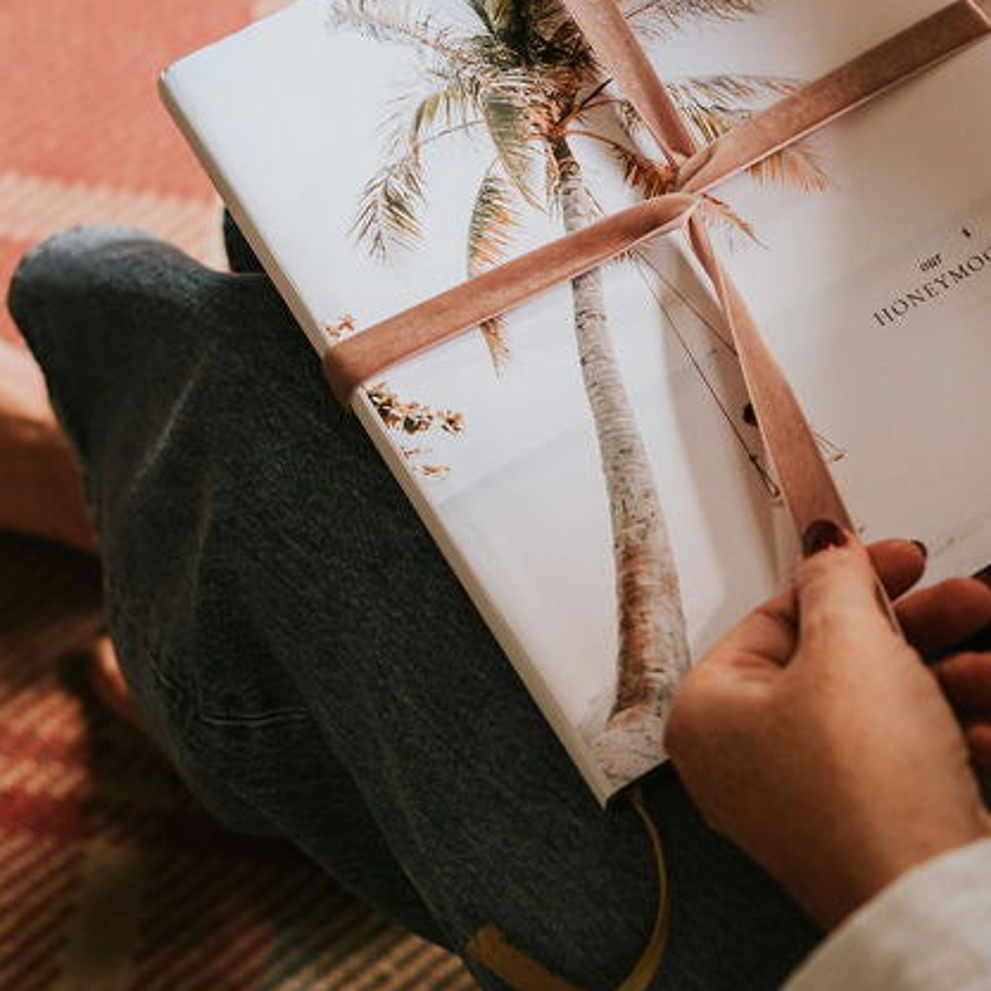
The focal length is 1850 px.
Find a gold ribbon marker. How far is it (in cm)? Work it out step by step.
Position in the image: (559, 985)
Opposite edges: (516, 987), (666, 892)
Apparent span = √((666 - 516)² + (987 - 892)²) = 178 px
Physical span ≈ 5.3 cm
Depth = focal length × physical span / apparent span = 1850 × 5.3 / 178 = 55.1 cm
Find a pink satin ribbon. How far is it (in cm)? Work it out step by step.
Position in the image: (673, 207)
Opposite edges: (343, 402), (966, 3)
Apparent span = √((966 - 343)² + (402 - 3)²) = 740 px
Physical span ≈ 23.0 cm
Depth = focal length × physical span / apparent span = 1850 × 23.0 / 740 = 57.5 cm
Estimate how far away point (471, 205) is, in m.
0.576
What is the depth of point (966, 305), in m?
0.574
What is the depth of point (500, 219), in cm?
57.4
